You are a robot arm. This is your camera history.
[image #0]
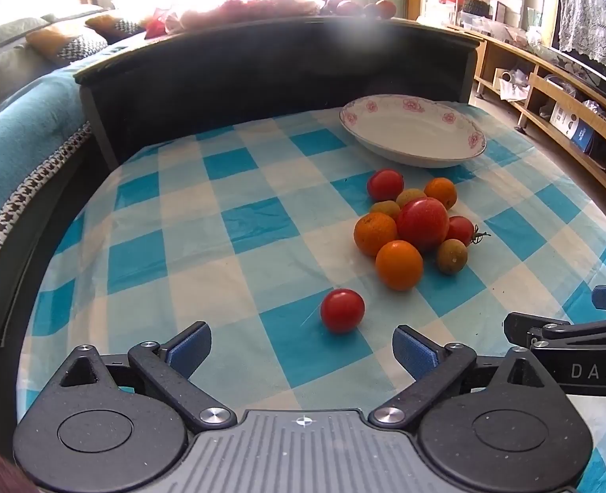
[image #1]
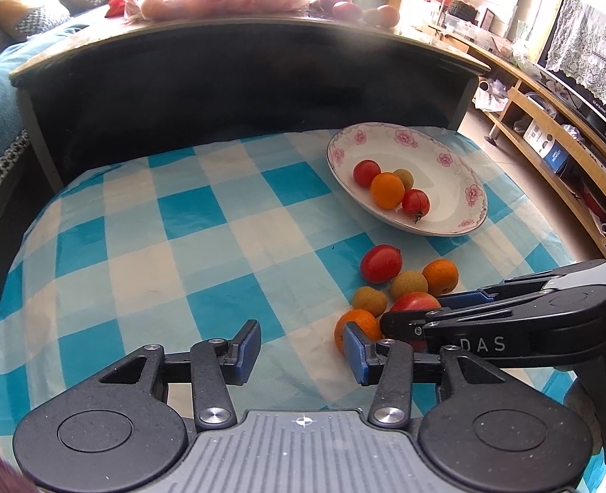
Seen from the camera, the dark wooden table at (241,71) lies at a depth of twenty-seven centimetres.
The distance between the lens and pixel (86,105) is twenty-three centimetres.
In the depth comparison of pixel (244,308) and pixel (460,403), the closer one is pixel (460,403).
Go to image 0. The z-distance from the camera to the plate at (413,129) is thirty-four centimetres.
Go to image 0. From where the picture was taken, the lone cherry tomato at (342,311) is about seventeen centimetres away.
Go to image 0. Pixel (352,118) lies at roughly thirty-four centimetres from the camera.
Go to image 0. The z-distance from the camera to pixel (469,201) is twenty-six centimetres.
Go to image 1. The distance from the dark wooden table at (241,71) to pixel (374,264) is twenty-three centimetres.
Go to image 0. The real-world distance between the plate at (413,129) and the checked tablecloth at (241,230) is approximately twenty-six centimetres.
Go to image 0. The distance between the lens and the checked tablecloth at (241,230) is twenty-four centimetres.
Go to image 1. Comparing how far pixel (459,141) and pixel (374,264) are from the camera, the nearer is pixel (374,264).
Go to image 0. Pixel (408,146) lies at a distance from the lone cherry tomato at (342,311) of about twenty-four centimetres.
